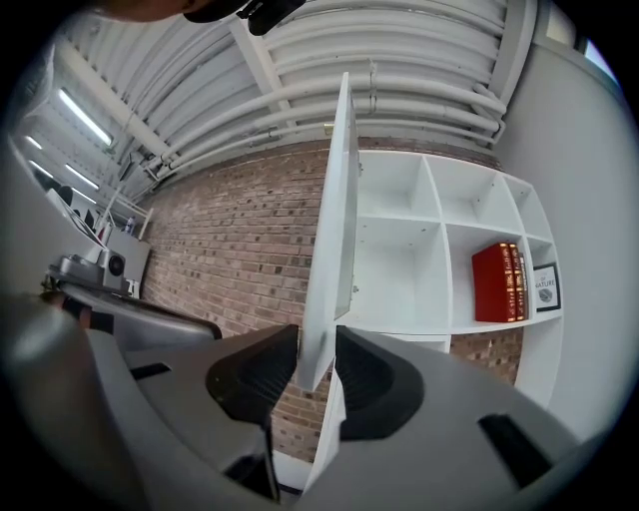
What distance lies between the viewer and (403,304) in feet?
1.799

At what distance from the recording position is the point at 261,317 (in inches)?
28.63

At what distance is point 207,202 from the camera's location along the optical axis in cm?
117.8

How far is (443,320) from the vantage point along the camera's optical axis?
1.044 feet

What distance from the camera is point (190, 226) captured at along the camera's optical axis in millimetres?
1134

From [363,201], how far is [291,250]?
1.529 ft

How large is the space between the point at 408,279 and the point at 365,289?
0.188 metres

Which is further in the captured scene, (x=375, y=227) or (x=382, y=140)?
(x=382, y=140)

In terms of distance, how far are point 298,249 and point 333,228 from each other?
0.696 meters

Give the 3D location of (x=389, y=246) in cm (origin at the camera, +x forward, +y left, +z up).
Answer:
(61.1, -30.1, 2.9)

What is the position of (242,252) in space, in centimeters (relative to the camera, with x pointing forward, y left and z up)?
(88.8, 48.8, 0.4)

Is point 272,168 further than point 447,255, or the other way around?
point 272,168

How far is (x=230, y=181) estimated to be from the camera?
3.903 feet

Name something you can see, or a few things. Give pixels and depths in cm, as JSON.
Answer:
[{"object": "door", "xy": [334, 231], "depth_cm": 12.3}]

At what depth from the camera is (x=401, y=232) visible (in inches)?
18.87

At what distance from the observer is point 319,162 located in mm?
1006

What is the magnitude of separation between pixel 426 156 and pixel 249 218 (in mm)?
1056

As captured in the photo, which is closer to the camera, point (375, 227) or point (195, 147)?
point (375, 227)
